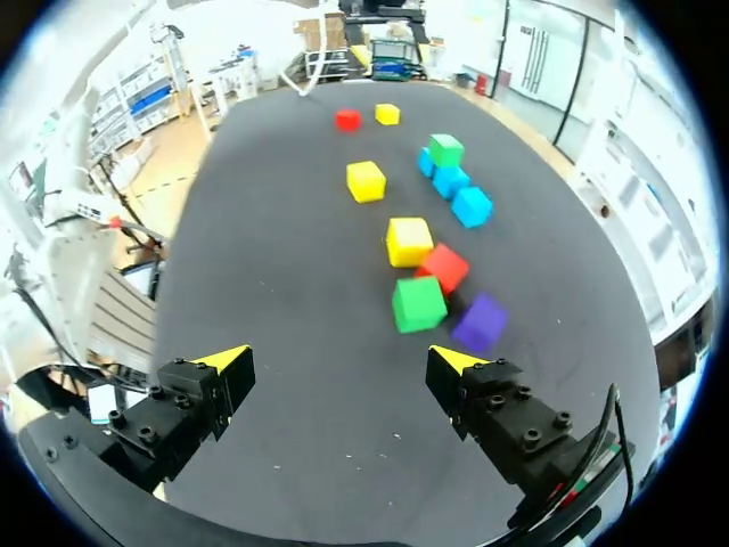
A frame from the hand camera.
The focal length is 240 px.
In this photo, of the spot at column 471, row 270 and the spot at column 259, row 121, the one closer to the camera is the spot at column 471, row 270.
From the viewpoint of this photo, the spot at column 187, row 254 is 21.9 centimetres away.
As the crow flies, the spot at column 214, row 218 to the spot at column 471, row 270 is 28.2 centimetres.
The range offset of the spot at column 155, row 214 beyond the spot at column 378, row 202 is 114.5 centimetres.
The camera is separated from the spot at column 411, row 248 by 18.6 centimetres.
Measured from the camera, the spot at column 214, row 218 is 24.8 centimetres away.
